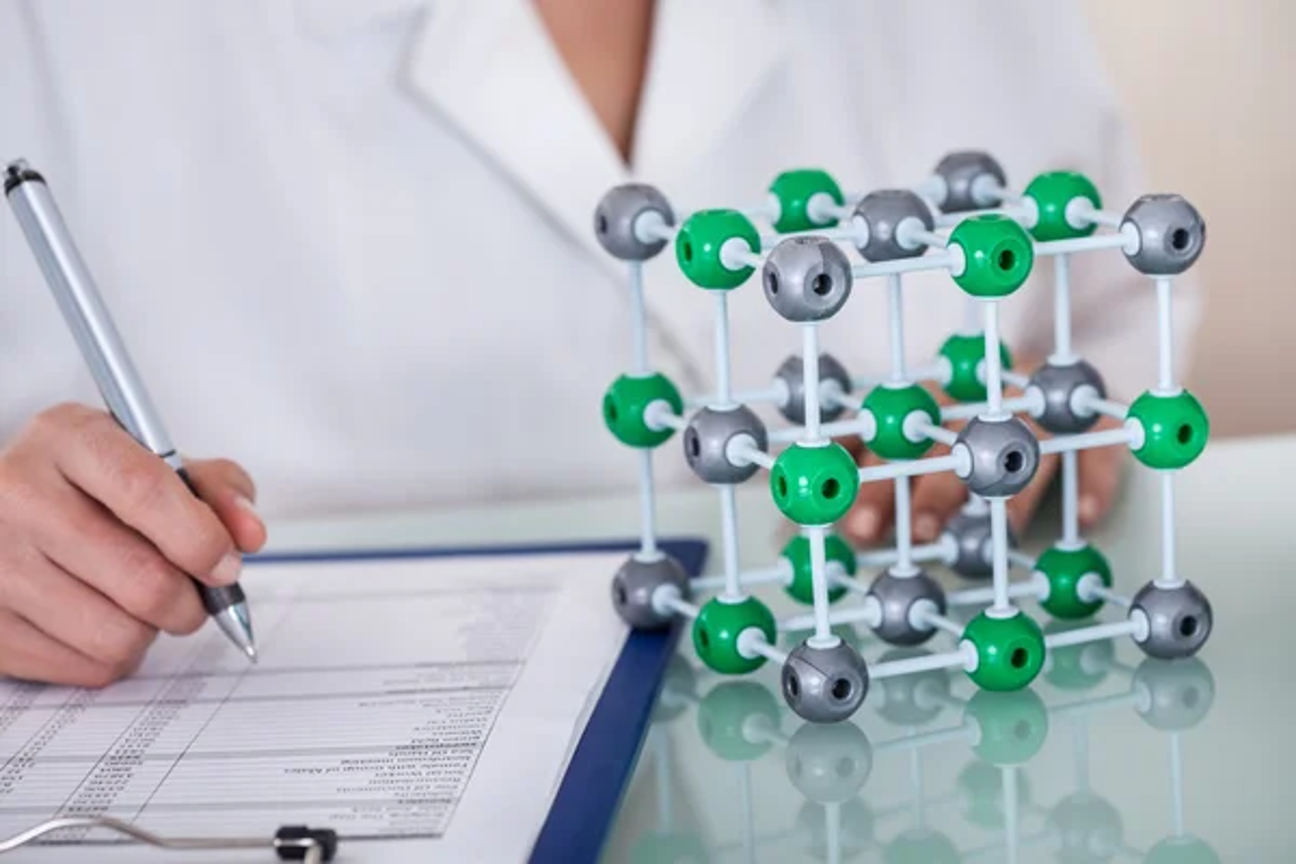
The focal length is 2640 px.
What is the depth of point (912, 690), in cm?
75.6
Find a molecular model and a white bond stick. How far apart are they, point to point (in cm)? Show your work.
Molecular model: pixel (901, 424), depth: about 74.8 cm
White bond stick: pixel (819, 588), depth: about 70.3 cm
Offset across the image: about 5.1 cm
Depth offset = 74.8 - 70.3 = 4.5 cm
Total distance = sqrt(offset across the image^2 + depth offset^2) = sqrt(5.1^2 + 4.5^2) = 6.8 cm
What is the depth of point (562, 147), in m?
1.116
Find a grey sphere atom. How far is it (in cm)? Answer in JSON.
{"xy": [824, 681], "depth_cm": 71.0}
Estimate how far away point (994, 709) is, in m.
0.739
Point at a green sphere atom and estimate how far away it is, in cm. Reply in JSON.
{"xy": [1005, 651], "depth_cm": 73.4}
